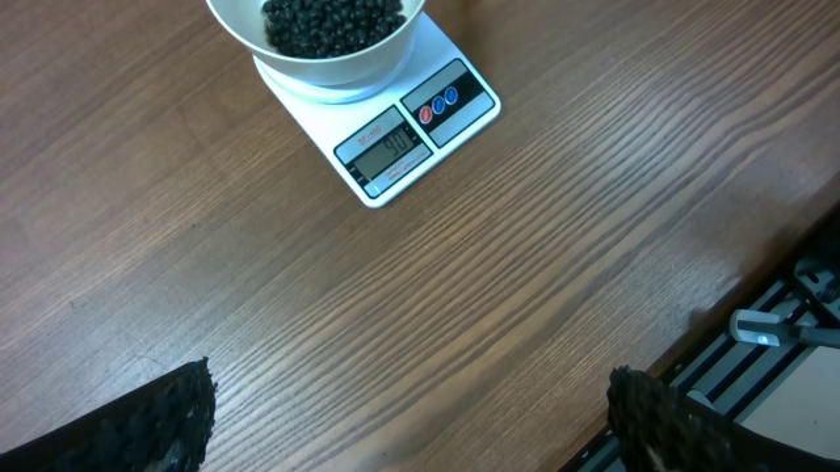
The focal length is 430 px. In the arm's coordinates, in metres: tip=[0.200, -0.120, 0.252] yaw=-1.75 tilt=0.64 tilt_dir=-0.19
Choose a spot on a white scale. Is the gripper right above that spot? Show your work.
White scale: at (386, 135)
Going straight down, the gripper lands at: (418, 335)
Offset right in the image ≈ -0.028 m
Offset up in the image ≈ 0.167 m
Image right, in the arm's axes = (cos(yaw), sin(yaw)) = (cos(-1.75), sin(-1.75)) = (-0.178, -0.984)
Image up, in the arm's axes = (-sin(yaw), cos(yaw)) = (0.984, -0.178)
Move = offset right · image right + offset up · image up = -0.028 · (-0.178, -0.984) + 0.167 · (0.984, -0.178) = (0.169, -0.002) m
Target = tip + move = (0.200, -0.120) + (0.169, -0.002) = (0.369, -0.122) m
Distance to move = √(0.169² + (-0.002)²) = 0.169 m
Lined up (within 0.02 m)? 0.169 ≥ 0.02, so no
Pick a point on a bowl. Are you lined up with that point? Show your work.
Bowl: at (345, 70)
Going straight down, the gripper lands at: (418, 335)
Offset right in the image ≈ -0.053 m
Offset up in the image ≈ 0.188 m
Image right, in the arm's axes = (cos(yaw), sin(yaw)) = (cos(-1.75), sin(-1.75)) = (-0.178, -0.984)
Image up, in the arm's axes = (-sin(yaw), cos(yaw)) = (0.984, -0.178)
Move = offset right · image right + offset up · image up = -0.053 · (-0.178, -0.984) + 0.188 · (0.984, -0.178) = (0.194, 0.019) m
Target = tip + move = (0.200, -0.120) + (0.194, 0.019) = (0.394, -0.101) m
Distance to move = √(0.194² + 0.019²) = 0.195 m
Lined up (within 0.02 m)? 0.195 ≥ 0.02, so no
